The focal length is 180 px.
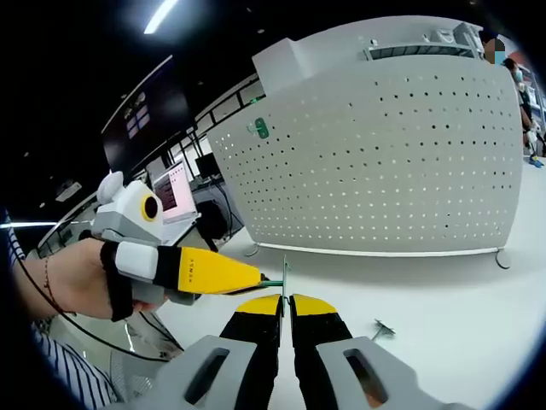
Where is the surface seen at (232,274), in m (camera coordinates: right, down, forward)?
(-0.031, 0.039, 0.100)

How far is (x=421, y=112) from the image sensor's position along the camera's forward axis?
0.591 ft

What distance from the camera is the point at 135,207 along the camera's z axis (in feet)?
0.411

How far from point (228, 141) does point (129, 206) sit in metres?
0.331

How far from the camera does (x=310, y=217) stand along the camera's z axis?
1.306 feet

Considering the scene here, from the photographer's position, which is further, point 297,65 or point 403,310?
point 297,65

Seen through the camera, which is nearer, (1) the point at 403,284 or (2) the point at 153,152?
(1) the point at 403,284

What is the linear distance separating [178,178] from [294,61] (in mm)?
2671

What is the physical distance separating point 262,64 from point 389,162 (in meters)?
3.195

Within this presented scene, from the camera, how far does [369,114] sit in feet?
0.746

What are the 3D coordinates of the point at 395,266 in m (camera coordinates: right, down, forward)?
(0.227, 0.117, 0.303)

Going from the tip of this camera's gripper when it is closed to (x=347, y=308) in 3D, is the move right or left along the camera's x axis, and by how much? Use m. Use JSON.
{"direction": "right", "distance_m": 0.101}

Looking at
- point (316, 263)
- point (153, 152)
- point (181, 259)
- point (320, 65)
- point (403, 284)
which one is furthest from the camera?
point (320, 65)

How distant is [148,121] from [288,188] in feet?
2.043

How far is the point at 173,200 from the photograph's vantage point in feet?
2.372

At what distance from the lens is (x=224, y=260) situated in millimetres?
101

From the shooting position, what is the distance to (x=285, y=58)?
6.962 feet

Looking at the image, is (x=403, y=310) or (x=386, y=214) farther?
(x=386, y=214)

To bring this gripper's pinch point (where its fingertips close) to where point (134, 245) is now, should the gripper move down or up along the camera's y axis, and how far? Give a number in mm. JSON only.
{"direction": "up", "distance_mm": 32}

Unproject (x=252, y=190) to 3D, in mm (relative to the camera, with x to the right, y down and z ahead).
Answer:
(-80, -49, 449)

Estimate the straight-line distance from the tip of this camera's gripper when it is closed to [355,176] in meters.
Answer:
0.233

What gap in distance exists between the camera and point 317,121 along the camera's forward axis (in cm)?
27.9

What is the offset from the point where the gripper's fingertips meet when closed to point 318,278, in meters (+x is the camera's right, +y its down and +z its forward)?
(0.063, 0.092, 0.233)

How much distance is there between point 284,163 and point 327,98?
15.7cm

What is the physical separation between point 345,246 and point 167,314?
51.5 centimetres

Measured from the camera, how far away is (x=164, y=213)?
0.795 metres

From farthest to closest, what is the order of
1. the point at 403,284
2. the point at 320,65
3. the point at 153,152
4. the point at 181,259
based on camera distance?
the point at 320,65
the point at 153,152
the point at 403,284
the point at 181,259
